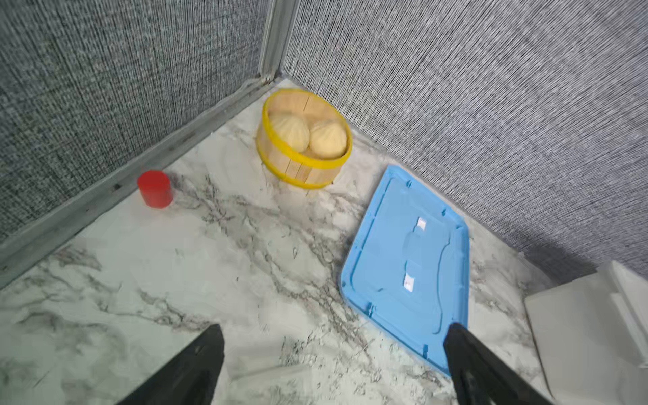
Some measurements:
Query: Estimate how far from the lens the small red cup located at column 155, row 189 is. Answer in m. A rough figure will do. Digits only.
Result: 0.26
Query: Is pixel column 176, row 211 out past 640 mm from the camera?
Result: No.
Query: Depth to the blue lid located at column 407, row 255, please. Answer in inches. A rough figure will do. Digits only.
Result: 17
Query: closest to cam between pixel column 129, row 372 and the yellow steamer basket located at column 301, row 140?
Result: pixel column 129, row 372
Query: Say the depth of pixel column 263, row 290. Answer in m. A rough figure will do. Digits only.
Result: 0.29
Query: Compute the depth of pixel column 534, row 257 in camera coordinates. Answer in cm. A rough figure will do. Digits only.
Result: 67
